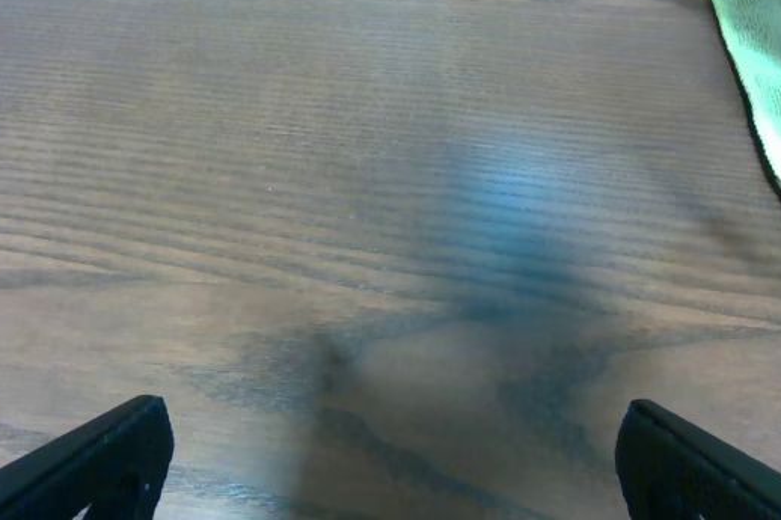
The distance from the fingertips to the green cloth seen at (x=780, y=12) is 30.8 centimeters.
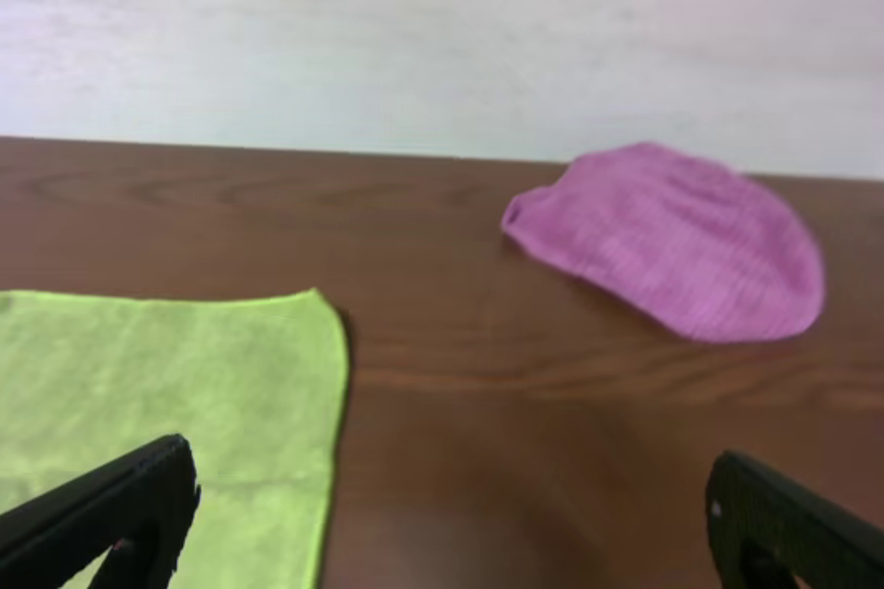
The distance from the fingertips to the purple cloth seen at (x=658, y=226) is 43.5 centimeters.
